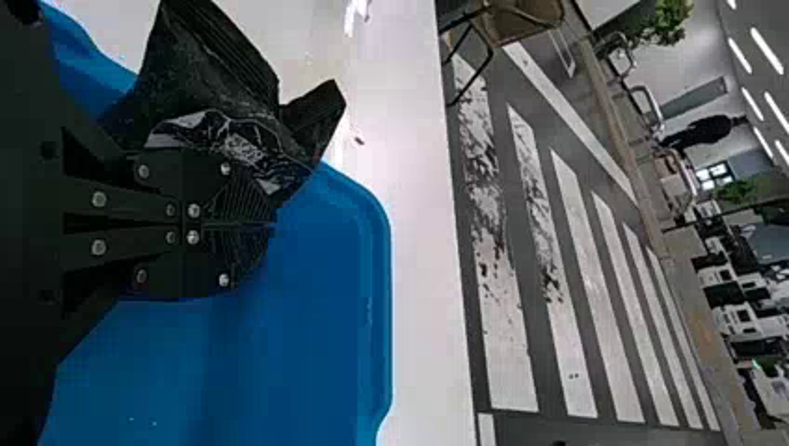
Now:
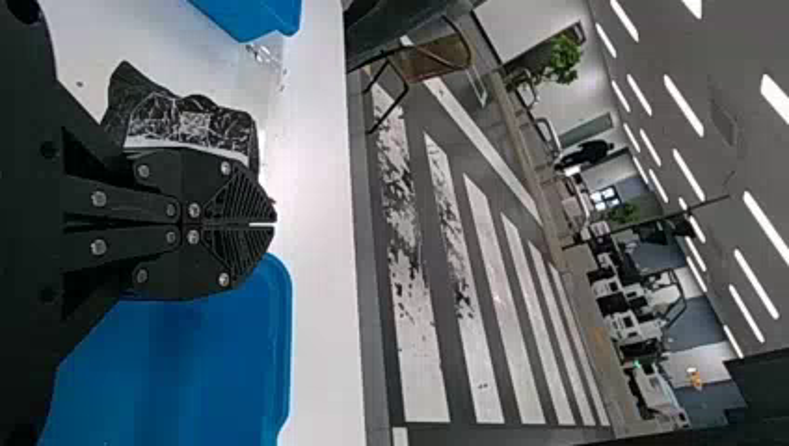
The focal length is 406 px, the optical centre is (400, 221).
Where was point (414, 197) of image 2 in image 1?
[497, 174]
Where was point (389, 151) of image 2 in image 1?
[472, 124]
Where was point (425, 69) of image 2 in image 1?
[512, 31]
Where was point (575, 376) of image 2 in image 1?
[679, 372]
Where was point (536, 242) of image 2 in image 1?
[632, 223]
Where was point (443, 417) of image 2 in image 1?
[531, 406]
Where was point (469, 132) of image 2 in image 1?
[556, 105]
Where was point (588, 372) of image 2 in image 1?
[694, 369]
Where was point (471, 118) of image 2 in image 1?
[558, 89]
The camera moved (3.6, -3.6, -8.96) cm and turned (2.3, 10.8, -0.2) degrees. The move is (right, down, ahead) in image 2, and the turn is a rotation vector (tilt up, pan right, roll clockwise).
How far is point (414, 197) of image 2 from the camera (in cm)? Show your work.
In image 1: (497, 174)
Lens distortion: small
With the camera's turn undone = (497, 174) rotated by (-2.3, -10.8, 0.2) degrees = (419, 192)
Parallax in x = 419 - 414 = 5 px, too small to triangulate
Estimated depth: about 271.8 cm
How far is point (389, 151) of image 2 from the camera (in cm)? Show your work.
In image 1: (472, 124)
Lens distortion: small
With the camera's turn undone = (472, 124) rotated by (-2.3, -10.8, 0.2) degrees = (395, 143)
Parallax in y = 143 - 151 = -8 px, too small to triangulate
Estimated depth: about 267.6 cm
